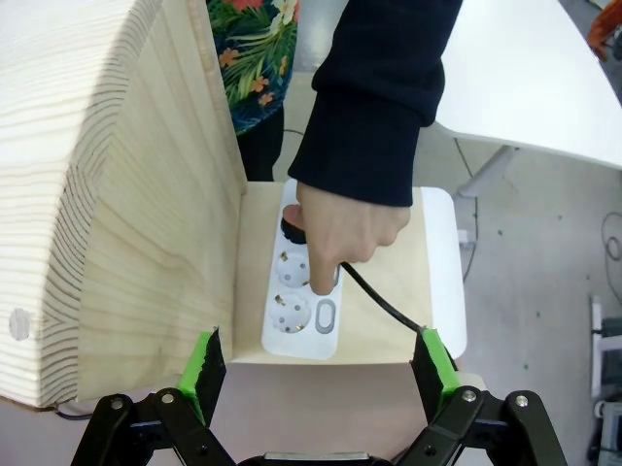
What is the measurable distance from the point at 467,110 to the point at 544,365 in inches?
53.22

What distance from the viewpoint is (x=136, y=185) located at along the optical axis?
0.407 feet

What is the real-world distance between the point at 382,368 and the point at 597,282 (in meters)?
1.782

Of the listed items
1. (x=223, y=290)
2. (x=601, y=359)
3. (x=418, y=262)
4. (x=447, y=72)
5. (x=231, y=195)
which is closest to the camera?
(x=223, y=290)

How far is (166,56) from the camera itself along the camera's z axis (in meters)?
0.137

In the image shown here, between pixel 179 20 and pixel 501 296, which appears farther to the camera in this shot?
pixel 501 296

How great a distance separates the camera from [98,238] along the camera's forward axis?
98 millimetres

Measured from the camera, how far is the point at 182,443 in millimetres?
74

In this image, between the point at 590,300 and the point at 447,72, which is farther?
the point at 590,300

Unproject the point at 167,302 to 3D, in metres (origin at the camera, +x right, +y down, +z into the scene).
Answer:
(-0.072, 0.030, 0.165)

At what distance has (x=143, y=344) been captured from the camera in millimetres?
134

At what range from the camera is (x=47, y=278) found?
70 mm

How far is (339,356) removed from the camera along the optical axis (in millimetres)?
345

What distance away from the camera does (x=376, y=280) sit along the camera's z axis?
374 millimetres

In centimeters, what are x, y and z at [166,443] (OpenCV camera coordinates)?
(-4.4, 6.1, 8.9)

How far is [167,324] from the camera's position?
0.542 feet

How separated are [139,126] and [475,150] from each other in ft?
5.793

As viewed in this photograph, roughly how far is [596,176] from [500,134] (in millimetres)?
1810

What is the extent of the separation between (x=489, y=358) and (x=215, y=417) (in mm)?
1303

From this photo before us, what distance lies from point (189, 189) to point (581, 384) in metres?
1.917

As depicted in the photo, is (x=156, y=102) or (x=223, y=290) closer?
(x=156, y=102)

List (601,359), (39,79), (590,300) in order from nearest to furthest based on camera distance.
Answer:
(39,79), (601,359), (590,300)

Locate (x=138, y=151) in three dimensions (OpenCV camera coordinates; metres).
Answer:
(-0.067, -0.035, 0.123)
